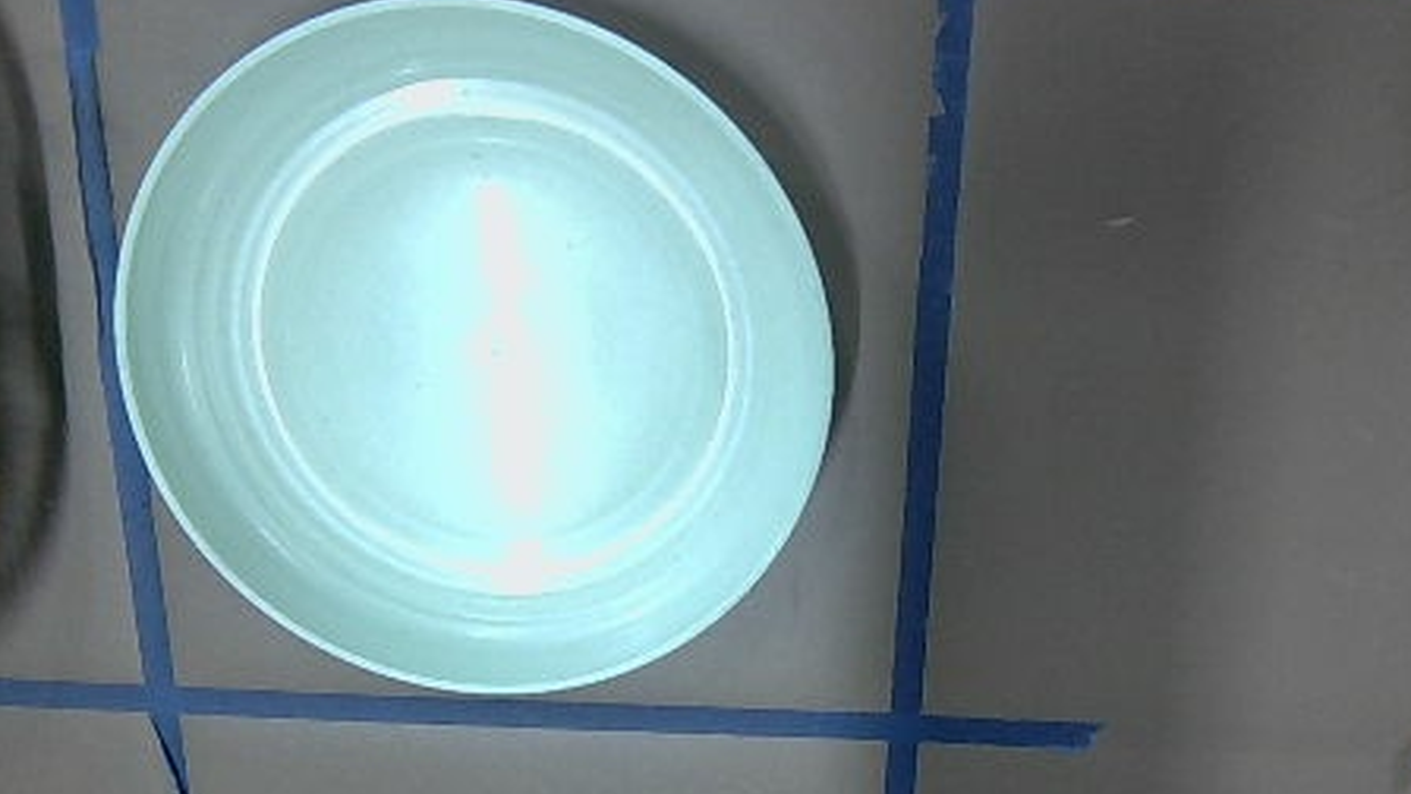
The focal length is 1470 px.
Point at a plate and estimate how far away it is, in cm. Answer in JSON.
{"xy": [474, 357], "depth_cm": 42.4}
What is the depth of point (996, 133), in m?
0.41
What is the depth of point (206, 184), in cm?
39.6
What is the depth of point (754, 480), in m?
0.42
